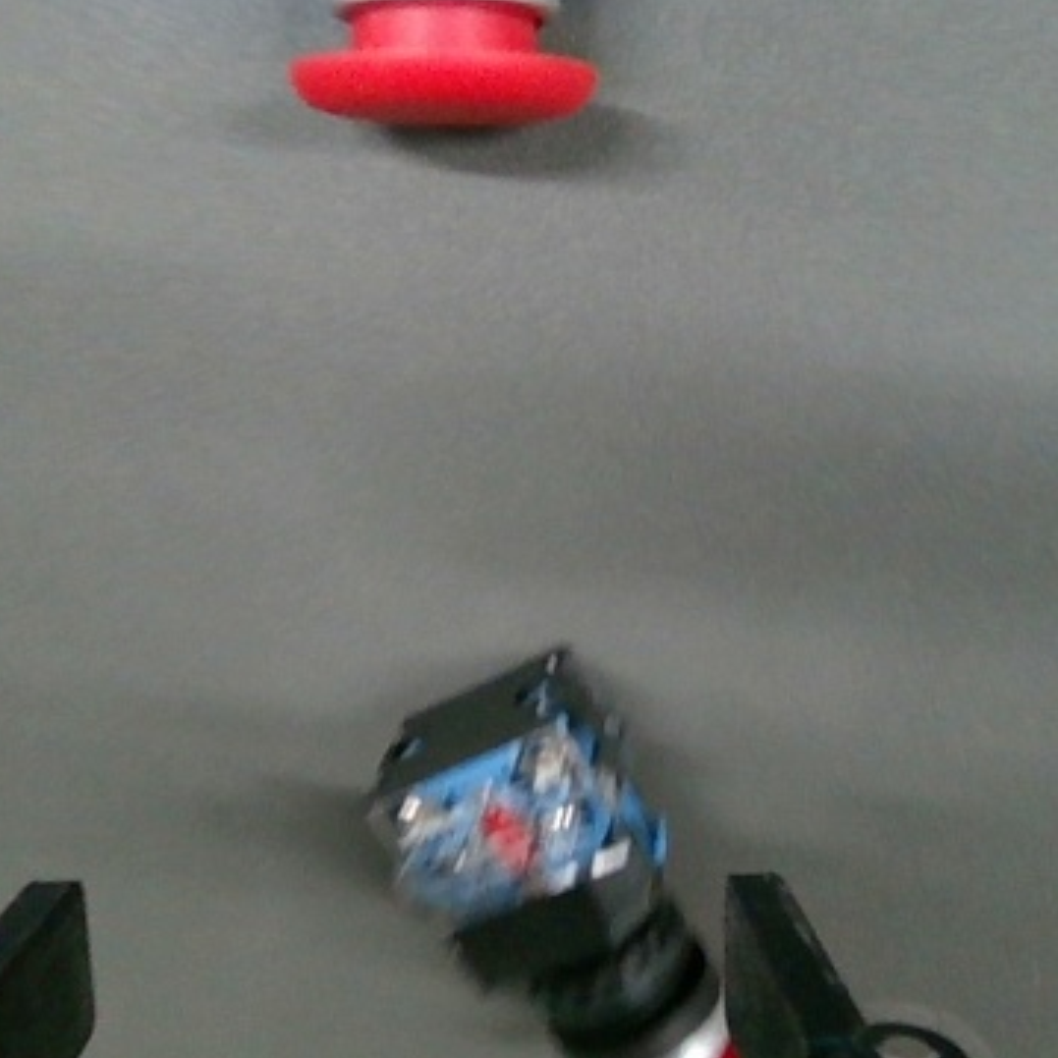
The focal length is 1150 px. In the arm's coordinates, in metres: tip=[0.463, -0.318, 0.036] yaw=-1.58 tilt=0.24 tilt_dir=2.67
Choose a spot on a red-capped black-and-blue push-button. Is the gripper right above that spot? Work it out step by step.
Red-capped black-and-blue push-button: at (549, 903)
Spot straight below the gripper: (419, 928)
Offset right in the image: about 0.020 m
Offset up in the image: about 0.007 m
Image right, in the arm's axes = (cos(yaw), sin(yaw)) = (cos(-1.58), sin(-1.58)) = (-0.009, -1.000)
Image up, in the arm's axes = (-sin(yaw), cos(yaw)) = (1.000, -0.009)
Move = offset right * image right + offset up * image up = 0.020 * (-0.009, -1.000) + 0.007 * (1.000, -0.009) = (0.007, -0.020) m
New position = tip + move = (0.463, -0.318) + (0.007, -0.020) = (0.470, -0.338) m
Length of the move = sqrt(0.007^2 + (-0.020)^2) = 0.021 m
Lined up (within 0.02 m)? 0.021 >= 0.02, so no
